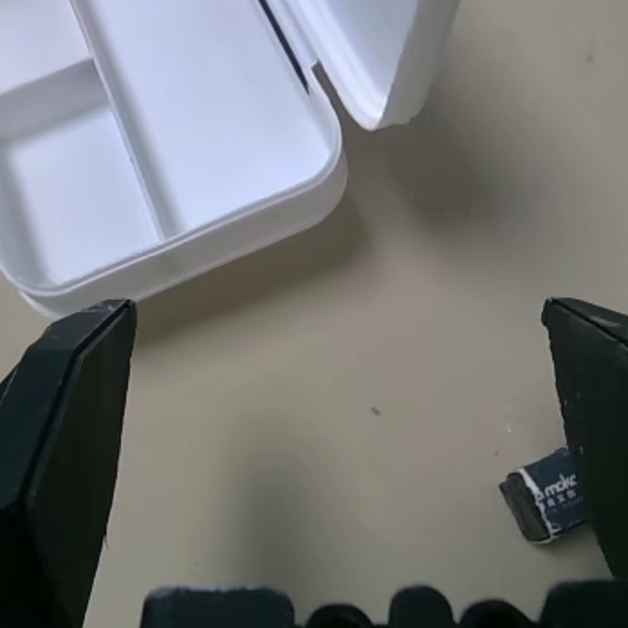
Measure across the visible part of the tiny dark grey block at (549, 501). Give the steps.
True size ≈ 1.5 cm
Endpoints: (531, 464), (564, 532)
Size in pixels = √((564 − 531)² + (532 − 464)²) = 76 px
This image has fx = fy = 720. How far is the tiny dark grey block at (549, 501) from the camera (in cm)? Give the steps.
Distance = focal length × true size ÷ size in pixels = 720 × 1.5 ÷ 76 = 14.2 cm
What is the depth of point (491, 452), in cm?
16.5
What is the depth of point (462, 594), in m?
0.152
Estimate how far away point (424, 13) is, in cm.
14.4
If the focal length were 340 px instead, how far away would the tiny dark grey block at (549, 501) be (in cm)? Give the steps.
Distance = focal length × true size ÷ size in pixels = 340 × 1.5 ÷ 76 = 6.7 cm
